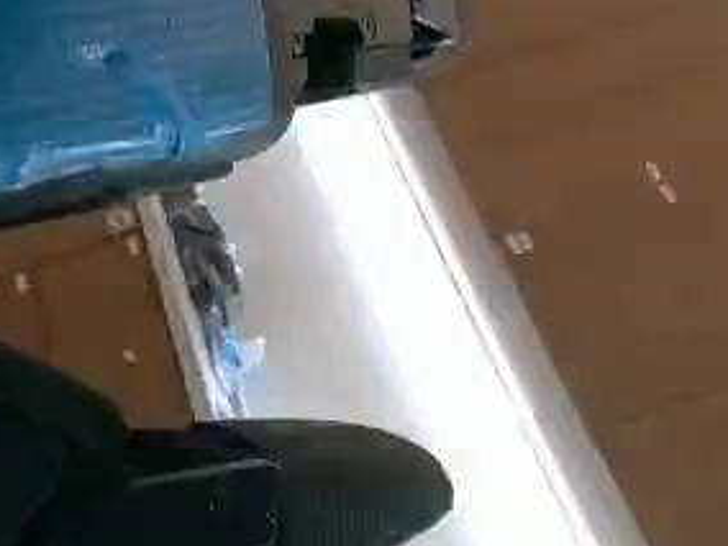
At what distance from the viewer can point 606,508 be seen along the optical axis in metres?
1.91

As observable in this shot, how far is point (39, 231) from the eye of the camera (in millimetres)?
2352

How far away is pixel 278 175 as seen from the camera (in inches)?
111.86

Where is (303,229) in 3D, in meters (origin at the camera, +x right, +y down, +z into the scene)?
(-0.165, -0.114, 2.725)

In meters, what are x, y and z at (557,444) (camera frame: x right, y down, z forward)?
(0.381, 0.341, 1.994)

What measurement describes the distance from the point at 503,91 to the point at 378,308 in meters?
0.61

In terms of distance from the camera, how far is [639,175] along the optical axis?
2.29 meters

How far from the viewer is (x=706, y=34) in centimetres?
248.6

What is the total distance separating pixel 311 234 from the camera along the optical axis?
8.891ft

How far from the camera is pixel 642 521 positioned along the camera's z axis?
1861 mm

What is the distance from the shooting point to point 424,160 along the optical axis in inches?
96.67

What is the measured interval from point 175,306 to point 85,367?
240 mm

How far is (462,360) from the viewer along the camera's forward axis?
7.918 feet

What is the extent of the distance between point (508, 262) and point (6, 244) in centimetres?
115.8

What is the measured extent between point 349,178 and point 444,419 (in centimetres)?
78.8

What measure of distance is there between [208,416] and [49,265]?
56.3 centimetres

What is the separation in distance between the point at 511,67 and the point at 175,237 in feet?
3.08

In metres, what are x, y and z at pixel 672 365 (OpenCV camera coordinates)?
(0.611, 0.186, 2.024)
